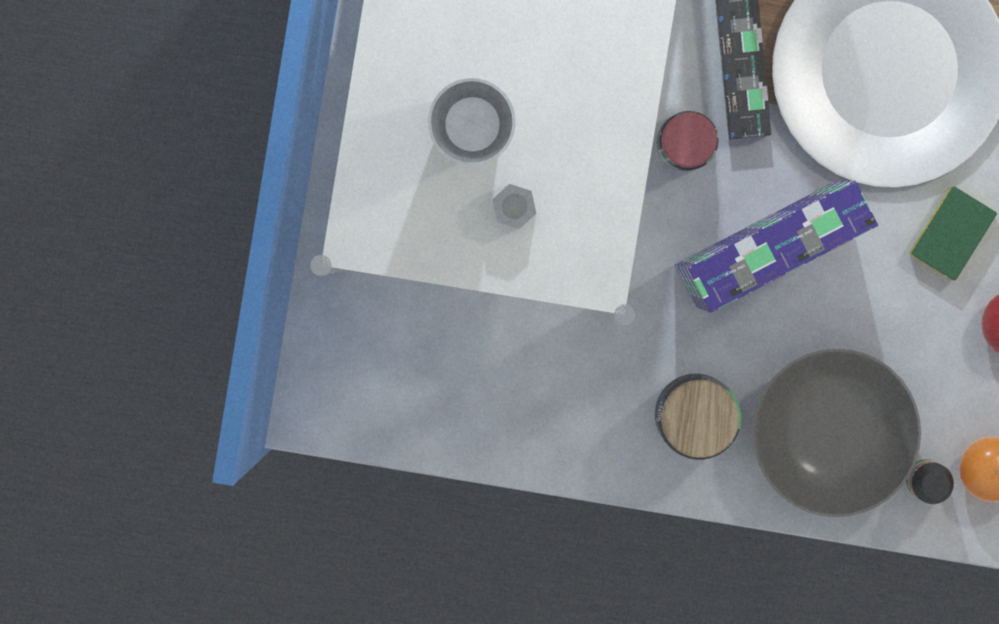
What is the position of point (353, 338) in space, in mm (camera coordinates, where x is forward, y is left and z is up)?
(4028, 159, -29)

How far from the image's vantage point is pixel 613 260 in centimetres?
354.7

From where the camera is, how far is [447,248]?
354.7 cm

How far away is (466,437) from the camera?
4030 millimetres

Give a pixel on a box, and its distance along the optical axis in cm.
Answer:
[776,245], 373.9 cm

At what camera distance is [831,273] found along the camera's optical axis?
4025 millimetres

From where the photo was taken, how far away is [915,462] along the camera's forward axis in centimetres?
402.5

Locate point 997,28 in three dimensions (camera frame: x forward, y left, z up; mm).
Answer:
(4002, -540, 308)

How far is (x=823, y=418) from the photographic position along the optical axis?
4.025m

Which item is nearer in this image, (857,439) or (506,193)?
(506,193)

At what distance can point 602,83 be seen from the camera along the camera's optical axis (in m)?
3.544

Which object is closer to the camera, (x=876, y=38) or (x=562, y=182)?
(x=562, y=182)

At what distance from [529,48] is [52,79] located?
1370mm

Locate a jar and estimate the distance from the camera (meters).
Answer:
(687, 140), 3.923 meters

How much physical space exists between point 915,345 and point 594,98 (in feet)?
2.135

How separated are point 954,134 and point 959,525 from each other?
0.427 metres

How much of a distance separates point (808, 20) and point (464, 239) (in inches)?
25.16

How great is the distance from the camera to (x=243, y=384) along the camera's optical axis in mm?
3577

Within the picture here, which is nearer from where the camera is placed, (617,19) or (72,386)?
(617,19)
